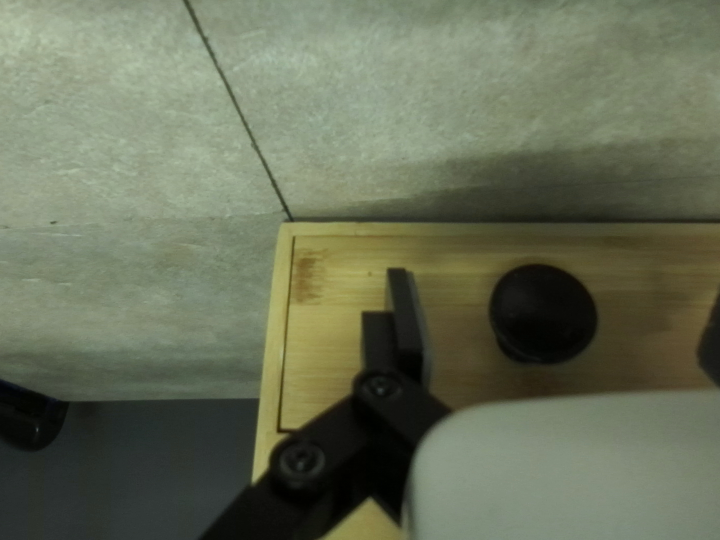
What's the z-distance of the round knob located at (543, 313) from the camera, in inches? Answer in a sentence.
The estimated depth of the round knob located at (543, 313) from the camera is 6.3 in.
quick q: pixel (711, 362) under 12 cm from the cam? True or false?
False
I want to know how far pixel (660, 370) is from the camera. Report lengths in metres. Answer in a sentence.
The camera is separated from pixel (660, 370) by 0.172 m.
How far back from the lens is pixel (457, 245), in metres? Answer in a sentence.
Along the camera's viewing axis, pixel (457, 245) is 0.193 m out.
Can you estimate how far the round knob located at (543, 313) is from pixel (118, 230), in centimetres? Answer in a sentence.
Measured in 3D, the distance from pixel (118, 230) to the round knob located at (543, 313) is 16.4 cm.
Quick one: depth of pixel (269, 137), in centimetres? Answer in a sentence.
The camera is separated from pixel (269, 137) by 16.3 cm.
